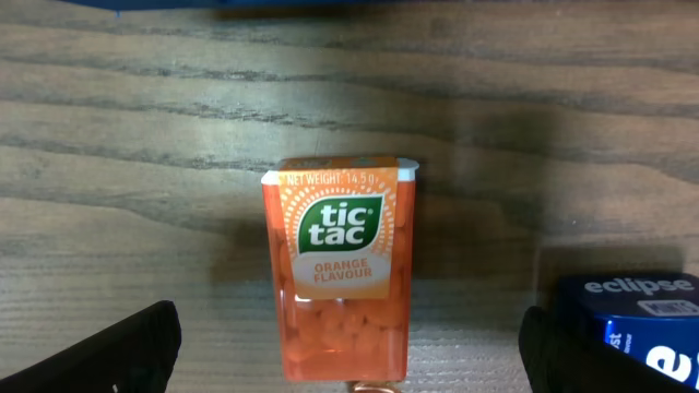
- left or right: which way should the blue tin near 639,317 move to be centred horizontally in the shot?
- Left
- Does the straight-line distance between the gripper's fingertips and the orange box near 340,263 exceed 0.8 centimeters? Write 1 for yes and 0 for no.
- 1
